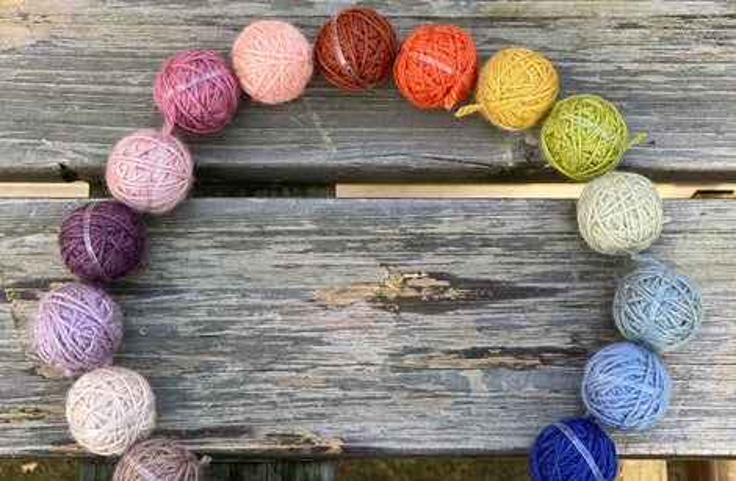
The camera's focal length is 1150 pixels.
Prompt: How much is the width of the blue ball of yarn at (658,307)? (Unit: cm) Format: JSON
Response: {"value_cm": 4.7}

Prompt: Hey, how wide's the beige ball of yarn at (110,411)? (Unit: cm) Format: JSON
Response: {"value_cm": 4.5}

Prompt: The beige ball of yarn at (110,411) is how far from the camera? (Unit: cm) Format: JSON
Response: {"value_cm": 58.4}

Prompt: What width must the gripper clear to close on the ball of yarn at (514,90)? (Unit: cm) Format: JSON
Response: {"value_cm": 4.2}

